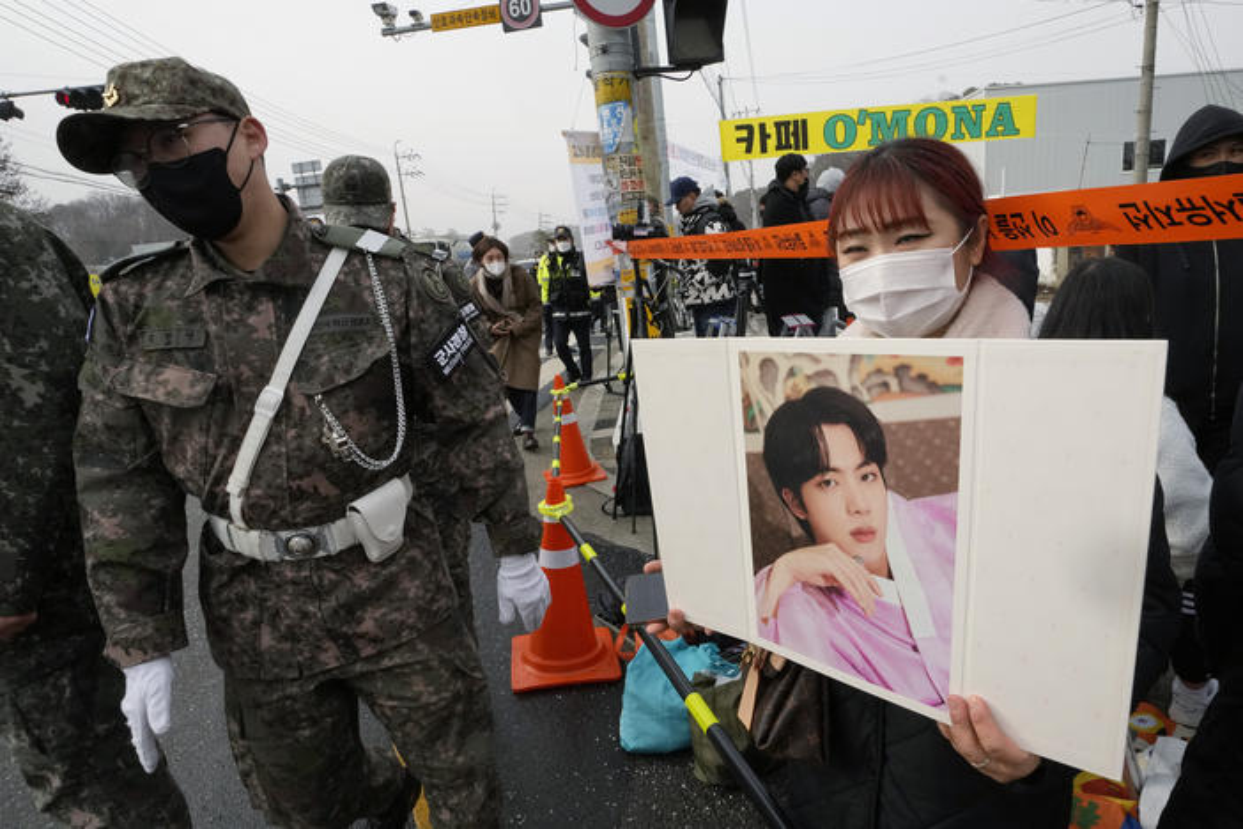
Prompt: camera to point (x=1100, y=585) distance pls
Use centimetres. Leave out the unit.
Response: 73.4

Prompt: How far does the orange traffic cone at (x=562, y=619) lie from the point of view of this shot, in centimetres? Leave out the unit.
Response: 228.9

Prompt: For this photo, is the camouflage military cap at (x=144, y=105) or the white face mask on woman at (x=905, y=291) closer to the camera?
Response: white face mask on woman

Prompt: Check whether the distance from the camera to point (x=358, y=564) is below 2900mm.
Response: yes

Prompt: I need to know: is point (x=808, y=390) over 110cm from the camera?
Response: no

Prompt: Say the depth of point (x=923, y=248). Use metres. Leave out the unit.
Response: 0.963

